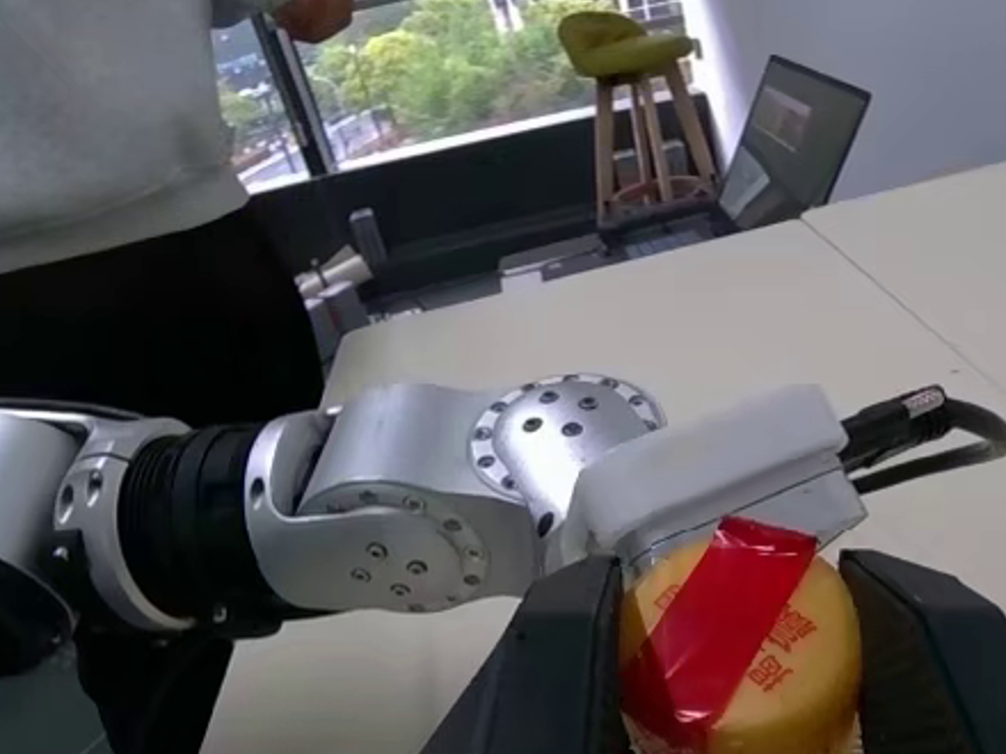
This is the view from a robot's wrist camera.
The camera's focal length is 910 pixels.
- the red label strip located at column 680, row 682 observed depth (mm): 85
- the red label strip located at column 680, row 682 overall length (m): 0.024
